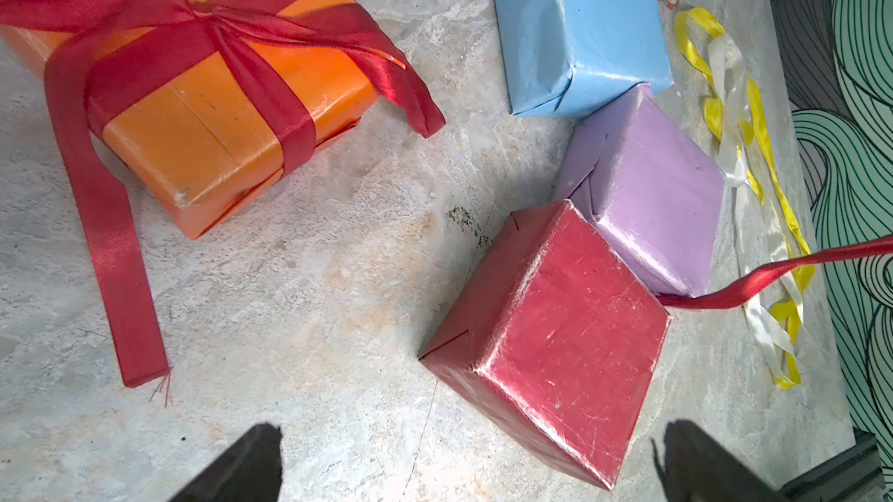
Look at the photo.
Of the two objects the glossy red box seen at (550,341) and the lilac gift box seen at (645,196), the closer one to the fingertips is the glossy red box.
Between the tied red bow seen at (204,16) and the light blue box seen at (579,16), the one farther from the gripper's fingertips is the light blue box.
